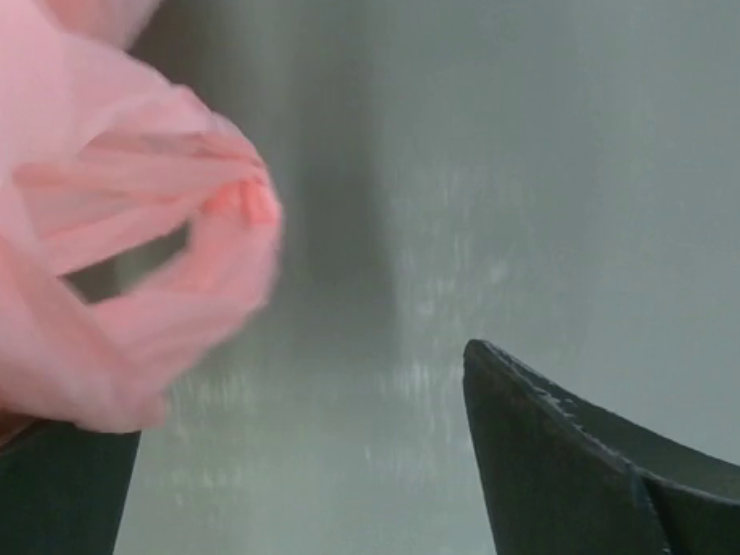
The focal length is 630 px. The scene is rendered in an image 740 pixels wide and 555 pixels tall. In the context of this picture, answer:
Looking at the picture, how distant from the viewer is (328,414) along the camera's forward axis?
0.678 ft

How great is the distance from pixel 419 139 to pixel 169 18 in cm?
8.1

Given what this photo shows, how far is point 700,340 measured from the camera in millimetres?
217

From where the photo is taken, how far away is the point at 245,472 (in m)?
0.21

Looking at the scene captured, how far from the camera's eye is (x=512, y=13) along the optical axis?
189mm

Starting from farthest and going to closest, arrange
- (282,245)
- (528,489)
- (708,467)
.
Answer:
(282,245) > (528,489) > (708,467)

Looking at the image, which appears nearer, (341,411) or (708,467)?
(708,467)

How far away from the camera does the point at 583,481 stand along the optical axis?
0.09 meters

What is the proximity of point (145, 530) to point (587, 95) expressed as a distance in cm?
20.0

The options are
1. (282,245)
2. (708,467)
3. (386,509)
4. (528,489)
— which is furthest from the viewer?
(386,509)

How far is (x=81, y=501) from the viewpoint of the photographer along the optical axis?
102 millimetres

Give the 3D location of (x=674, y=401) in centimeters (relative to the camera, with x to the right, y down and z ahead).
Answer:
(10.2, 4.2, 22.0)

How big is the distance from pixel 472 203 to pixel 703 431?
4.52 inches

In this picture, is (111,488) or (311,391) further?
(311,391)

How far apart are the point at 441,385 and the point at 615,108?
102 millimetres

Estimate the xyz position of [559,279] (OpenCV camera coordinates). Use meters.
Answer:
(0.060, 0.000, 0.207)

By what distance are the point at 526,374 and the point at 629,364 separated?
109mm

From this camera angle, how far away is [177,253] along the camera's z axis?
188 mm

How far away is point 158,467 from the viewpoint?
0.20m

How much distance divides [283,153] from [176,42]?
0.147 feet

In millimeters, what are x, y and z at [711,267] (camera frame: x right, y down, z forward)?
(111, -3, 213)

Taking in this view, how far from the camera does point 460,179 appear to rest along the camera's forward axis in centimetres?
19.7

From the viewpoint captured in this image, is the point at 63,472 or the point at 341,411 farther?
the point at 341,411
